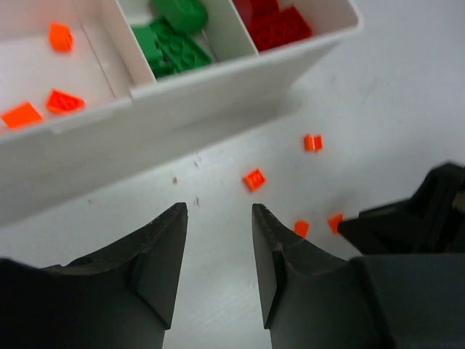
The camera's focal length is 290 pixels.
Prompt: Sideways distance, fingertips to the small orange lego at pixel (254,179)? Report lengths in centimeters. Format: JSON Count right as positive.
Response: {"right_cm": 2.5}

